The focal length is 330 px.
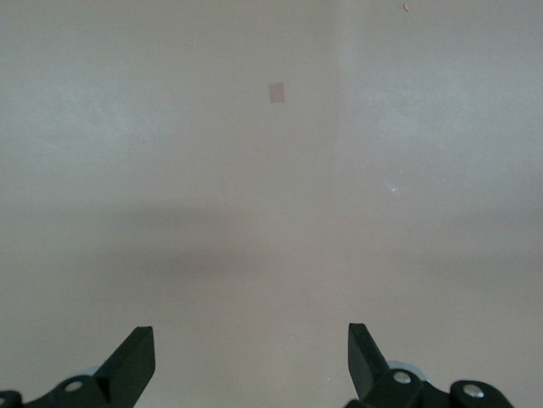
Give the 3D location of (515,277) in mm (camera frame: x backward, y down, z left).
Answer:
(-553, 118, -410)

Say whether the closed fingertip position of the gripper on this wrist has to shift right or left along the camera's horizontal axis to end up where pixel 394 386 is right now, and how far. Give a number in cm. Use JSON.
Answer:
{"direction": "right", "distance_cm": 4.7}

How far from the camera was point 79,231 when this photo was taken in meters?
0.58

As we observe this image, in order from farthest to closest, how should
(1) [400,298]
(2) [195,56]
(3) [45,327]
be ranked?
(3) [45,327], (1) [400,298], (2) [195,56]

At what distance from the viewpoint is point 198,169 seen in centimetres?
55.0

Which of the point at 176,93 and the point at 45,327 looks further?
the point at 45,327

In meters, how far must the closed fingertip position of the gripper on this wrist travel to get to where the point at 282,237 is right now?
0.40

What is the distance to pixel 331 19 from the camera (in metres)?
0.50

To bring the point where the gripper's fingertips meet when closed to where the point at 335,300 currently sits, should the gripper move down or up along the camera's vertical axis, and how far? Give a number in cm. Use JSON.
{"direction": "down", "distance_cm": 10.0}

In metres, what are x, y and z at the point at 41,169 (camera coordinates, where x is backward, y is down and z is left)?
(-0.563, -0.066, 0.403)

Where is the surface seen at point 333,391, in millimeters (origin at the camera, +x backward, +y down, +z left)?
(-603, 339, -110)

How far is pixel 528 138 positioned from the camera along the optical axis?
517mm

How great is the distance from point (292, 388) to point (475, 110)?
0.57m

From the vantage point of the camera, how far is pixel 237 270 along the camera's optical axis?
0.57m

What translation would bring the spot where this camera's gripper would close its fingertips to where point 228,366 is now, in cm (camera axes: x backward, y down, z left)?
(-44.1, 23.2, 7.4)

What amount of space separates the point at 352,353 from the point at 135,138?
51.8 centimetres

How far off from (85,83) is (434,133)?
57.4 centimetres

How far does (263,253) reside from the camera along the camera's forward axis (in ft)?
1.86

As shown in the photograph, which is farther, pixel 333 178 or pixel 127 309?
pixel 127 309

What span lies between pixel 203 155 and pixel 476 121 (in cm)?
44.2

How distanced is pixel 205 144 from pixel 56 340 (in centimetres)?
46.8

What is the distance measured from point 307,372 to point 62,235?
1.660 feet

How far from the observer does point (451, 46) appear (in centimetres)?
50.1

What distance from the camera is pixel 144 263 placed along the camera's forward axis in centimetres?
58.2

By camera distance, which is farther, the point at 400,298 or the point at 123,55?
the point at 400,298

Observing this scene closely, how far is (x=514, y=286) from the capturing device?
55.6 cm

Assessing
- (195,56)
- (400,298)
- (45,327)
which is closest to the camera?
(195,56)
